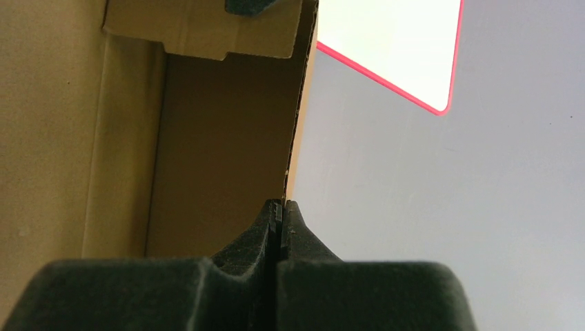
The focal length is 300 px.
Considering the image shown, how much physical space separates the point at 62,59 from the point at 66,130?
27 mm

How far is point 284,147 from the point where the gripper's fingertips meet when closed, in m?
0.04

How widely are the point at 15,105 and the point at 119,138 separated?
52 millimetres

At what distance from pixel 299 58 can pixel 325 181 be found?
481mm

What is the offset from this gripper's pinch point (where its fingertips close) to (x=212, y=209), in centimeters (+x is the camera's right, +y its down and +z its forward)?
(-4.5, 0.7, 3.4)

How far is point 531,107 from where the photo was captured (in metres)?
0.52

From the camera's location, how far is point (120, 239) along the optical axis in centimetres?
16.8

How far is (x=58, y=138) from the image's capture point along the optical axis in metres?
0.12

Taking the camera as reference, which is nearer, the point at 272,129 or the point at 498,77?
the point at 272,129

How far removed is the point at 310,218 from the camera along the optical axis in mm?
660

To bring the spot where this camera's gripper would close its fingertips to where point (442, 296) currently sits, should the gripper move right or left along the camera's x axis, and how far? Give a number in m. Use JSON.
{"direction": "right", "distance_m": 0.021}

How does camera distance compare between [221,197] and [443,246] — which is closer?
[221,197]

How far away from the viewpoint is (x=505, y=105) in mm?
523

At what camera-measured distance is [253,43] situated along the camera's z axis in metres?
0.12

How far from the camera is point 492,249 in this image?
587 millimetres

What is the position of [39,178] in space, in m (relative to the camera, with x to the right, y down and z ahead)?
(-0.096, 0.004, 0.112)

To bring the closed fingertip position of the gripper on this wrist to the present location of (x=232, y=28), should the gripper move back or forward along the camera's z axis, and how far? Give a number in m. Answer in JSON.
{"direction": "back", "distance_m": 0.028}

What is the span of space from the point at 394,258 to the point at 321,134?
12.22 inches

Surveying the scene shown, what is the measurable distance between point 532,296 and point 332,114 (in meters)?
0.54

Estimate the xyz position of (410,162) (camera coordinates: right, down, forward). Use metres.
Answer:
(0.226, -0.010, 0.583)

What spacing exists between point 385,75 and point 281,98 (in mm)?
213

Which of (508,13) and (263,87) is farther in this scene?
(508,13)

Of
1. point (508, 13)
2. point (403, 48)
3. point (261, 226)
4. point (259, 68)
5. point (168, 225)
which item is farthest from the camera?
point (508, 13)

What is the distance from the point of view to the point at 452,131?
1.812 feet

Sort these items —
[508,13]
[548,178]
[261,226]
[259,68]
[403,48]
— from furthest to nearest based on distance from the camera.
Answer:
[548,178] > [508,13] > [403,48] > [259,68] > [261,226]

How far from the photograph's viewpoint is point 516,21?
1.612 ft

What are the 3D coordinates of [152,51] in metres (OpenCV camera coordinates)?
(-0.078, -0.064, 0.164)
